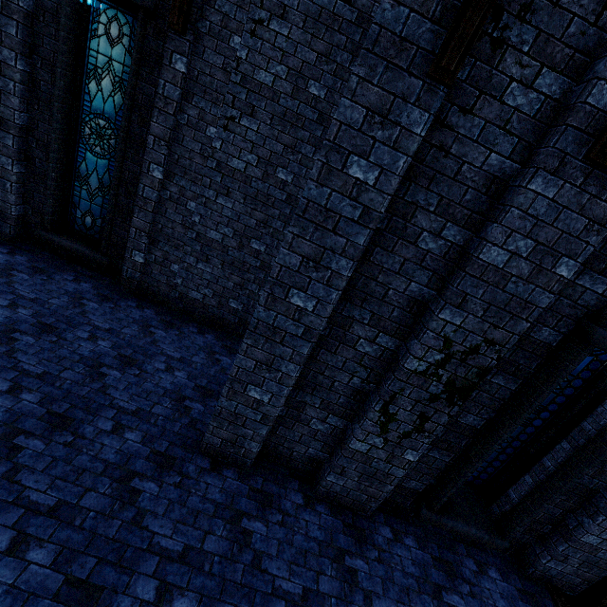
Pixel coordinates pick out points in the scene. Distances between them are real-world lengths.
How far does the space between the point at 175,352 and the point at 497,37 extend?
6.52 m

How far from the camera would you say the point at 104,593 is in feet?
9.65

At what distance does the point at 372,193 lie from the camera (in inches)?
118

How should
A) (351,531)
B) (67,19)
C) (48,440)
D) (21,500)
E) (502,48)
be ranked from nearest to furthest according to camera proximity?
(502,48) < (21,500) < (48,440) < (351,531) < (67,19)

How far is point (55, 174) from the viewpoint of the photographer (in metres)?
6.61

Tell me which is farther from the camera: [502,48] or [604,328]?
[604,328]

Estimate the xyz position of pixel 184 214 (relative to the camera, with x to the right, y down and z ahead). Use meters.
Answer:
(-2.56, -1.91, 6.54)

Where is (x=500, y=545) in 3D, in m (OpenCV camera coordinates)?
(3.08, 3.79, 4.74)

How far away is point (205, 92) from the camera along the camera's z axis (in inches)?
222

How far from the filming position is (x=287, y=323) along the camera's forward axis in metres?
3.63

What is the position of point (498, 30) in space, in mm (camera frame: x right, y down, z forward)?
(1722, -2409, 2682)

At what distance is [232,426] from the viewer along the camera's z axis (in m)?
4.32

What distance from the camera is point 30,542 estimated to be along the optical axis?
9.96 ft

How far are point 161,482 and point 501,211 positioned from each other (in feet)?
16.9

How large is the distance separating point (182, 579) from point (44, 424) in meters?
2.64

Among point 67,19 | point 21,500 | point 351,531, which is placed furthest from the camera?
point 67,19

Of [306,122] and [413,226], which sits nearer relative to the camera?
[413,226]

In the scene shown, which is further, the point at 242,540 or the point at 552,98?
the point at 242,540

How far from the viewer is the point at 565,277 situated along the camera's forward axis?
3146 millimetres

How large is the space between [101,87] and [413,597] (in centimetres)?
1021

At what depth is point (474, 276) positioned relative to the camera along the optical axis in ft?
10.6

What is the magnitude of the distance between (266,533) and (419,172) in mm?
4774

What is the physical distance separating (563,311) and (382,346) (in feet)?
6.96
